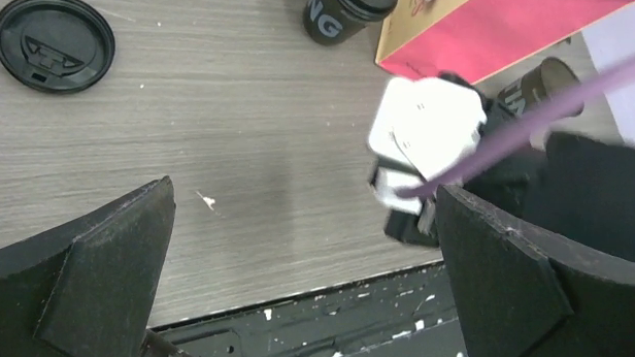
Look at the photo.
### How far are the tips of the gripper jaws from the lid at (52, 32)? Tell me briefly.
From the fingertips, the distance to the lid at (52, 32) comes to 35.2 cm.

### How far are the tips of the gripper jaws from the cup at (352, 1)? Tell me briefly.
From the fingertips, the distance to the cup at (352, 1) comes to 35.3 cm.

